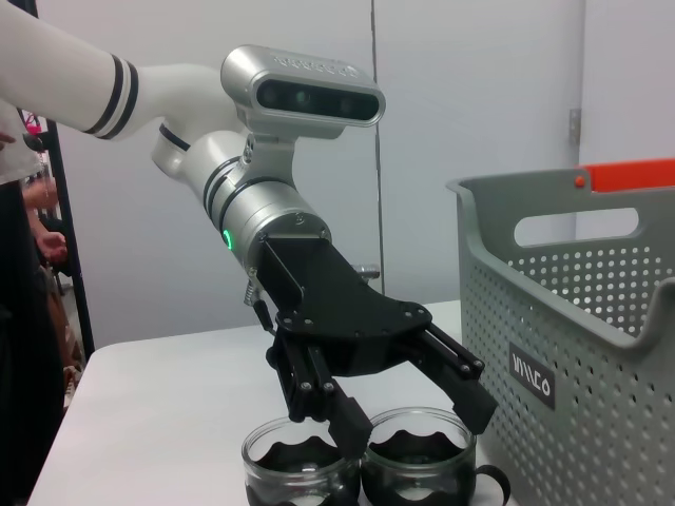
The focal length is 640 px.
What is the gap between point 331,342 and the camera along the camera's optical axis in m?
0.316

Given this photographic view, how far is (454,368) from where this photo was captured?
32.3cm

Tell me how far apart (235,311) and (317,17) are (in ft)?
1.285

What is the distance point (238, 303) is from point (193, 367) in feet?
0.735

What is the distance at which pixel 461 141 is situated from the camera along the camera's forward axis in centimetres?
81.8

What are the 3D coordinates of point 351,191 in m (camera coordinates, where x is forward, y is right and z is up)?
(0.827, 0.010, 0.085)

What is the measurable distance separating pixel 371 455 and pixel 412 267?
0.480 meters

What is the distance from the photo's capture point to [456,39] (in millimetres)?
782

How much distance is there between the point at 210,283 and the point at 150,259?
0.084 meters

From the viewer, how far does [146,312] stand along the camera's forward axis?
0.867 metres

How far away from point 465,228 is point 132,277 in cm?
55.5

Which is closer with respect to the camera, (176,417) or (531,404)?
(531,404)

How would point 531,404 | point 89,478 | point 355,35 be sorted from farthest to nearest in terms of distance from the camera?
point 355,35
point 89,478
point 531,404

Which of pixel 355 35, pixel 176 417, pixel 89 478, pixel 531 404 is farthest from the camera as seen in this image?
pixel 355 35

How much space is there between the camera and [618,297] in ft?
1.852

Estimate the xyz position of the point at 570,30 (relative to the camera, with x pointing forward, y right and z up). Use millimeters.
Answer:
(785, 275, 277)

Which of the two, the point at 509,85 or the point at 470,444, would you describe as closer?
the point at 470,444

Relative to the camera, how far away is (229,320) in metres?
0.871

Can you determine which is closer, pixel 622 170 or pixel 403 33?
pixel 622 170

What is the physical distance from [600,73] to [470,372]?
1.883 feet

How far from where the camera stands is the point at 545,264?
547 millimetres

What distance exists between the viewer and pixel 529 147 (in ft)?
2.706

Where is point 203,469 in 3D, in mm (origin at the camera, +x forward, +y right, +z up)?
(474, -104, -157)
